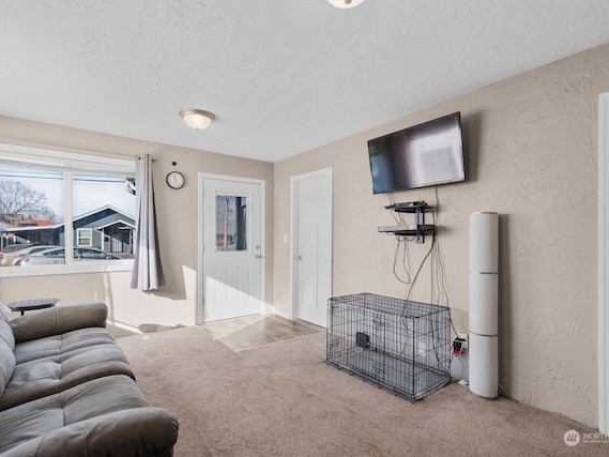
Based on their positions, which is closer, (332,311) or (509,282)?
(509,282)

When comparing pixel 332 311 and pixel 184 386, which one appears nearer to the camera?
pixel 184 386

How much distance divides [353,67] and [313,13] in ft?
2.11

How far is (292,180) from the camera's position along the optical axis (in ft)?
15.5

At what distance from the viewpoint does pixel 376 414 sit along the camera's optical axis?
2.19 m

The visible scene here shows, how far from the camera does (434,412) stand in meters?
2.22

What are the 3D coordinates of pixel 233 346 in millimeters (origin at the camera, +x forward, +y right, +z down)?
(3539, -781, 1299)

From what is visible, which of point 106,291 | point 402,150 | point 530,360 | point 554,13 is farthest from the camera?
point 106,291

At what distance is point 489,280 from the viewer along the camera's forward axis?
7.84 feet

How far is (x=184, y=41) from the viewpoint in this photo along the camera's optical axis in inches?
77.4

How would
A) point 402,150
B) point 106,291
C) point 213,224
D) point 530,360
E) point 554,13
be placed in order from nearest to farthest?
point 554,13 → point 530,360 → point 402,150 → point 106,291 → point 213,224

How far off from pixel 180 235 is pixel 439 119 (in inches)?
131

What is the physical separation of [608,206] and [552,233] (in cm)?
34

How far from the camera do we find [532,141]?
91.8 inches

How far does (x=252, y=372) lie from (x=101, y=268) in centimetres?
225

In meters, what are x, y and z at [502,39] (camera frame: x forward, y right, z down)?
(1.96, 1.19, -1.14)

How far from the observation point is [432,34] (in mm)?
1916

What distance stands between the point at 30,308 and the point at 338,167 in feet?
11.0

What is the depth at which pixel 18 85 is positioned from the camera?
2510 mm

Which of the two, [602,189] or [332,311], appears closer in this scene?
[602,189]

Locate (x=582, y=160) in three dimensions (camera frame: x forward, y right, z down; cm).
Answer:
(210, 180, -44)

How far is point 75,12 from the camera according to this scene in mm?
1711

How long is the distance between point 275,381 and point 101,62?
2.71 meters
